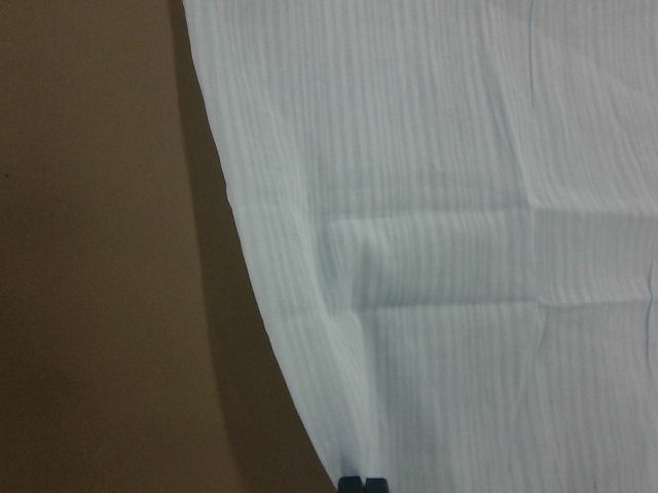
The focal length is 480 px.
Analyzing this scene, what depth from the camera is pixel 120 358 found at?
186 mm

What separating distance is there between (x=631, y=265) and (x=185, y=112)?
0.21 metres

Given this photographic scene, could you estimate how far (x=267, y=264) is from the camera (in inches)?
7.68

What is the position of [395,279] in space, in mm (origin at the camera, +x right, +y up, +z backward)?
(28, -13, -202)

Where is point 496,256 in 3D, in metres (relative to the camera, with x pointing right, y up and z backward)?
(0.073, -0.003, -0.210)

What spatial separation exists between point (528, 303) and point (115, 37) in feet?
0.71

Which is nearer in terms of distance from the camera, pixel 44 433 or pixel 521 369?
pixel 44 433

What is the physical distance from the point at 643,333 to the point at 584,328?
29 millimetres

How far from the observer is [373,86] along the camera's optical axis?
221 mm

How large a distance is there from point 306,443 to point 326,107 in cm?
14.3

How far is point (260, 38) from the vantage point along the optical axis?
219 mm

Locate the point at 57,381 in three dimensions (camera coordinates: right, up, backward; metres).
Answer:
(-0.104, -0.050, -0.181)

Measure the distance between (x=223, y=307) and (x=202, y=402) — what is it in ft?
0.12

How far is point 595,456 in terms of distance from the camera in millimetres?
199

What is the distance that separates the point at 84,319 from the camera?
0.19 meters

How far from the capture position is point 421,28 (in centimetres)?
23.1

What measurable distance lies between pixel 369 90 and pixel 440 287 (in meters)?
0.10

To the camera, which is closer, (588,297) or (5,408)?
(5,408)

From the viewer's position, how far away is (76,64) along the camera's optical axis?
0.21 meters

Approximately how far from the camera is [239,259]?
0.20m
